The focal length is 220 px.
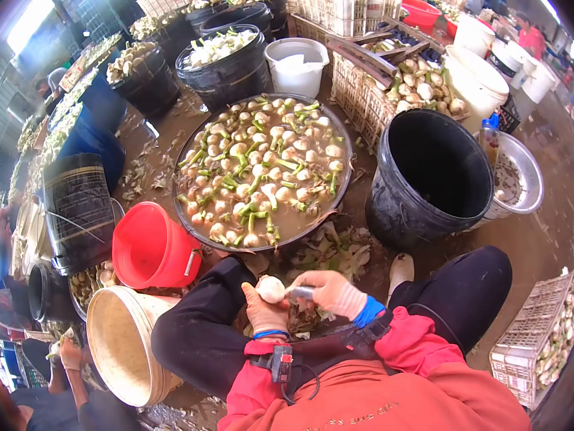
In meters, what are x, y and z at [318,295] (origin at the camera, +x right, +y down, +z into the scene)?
(0.055, 0.138, 0.367)

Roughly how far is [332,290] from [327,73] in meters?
1.141

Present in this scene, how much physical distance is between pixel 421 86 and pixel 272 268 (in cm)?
78.0

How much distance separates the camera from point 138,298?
412 mm

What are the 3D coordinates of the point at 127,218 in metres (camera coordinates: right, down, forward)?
(-0.540, 0.005, 0.613)

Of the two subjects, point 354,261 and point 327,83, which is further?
point 327,83

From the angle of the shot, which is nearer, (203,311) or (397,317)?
(397,317)

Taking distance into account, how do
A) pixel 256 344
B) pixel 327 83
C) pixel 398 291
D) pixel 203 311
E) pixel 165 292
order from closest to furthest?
pixel 256 344 < pixel 203 311 < pixel 398 291 < pixel 165 292 < pixel 327 83

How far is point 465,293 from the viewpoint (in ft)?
0.857

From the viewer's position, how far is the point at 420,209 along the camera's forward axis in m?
0.389

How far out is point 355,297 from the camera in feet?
1.156

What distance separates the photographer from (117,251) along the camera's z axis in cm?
58.2

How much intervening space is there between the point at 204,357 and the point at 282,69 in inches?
38.24

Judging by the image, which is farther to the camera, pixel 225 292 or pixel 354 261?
pixel 354 261

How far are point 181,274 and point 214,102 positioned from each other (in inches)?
26.53

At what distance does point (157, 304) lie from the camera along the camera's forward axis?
0.471m

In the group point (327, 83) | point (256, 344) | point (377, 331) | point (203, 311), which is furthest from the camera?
point (327, 83)

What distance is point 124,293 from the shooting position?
1.276ft

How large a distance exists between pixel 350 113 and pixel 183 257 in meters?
0.873

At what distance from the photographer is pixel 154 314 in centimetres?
40.3

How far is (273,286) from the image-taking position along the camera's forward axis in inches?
16.26

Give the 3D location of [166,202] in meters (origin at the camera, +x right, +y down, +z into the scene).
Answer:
(-0.556, -0.063, 0.921)

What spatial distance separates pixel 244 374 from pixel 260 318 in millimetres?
116
